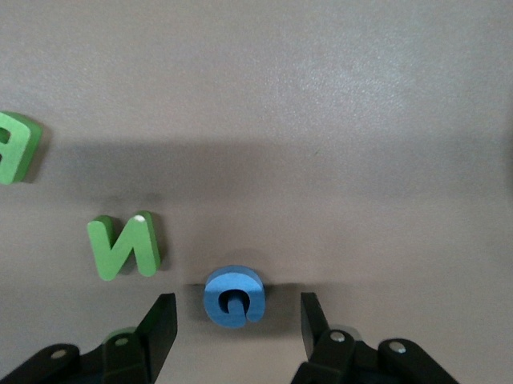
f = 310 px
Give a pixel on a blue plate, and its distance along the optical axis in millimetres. not visible
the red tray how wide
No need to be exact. red tray not visible
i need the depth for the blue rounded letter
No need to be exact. 158 millimetres
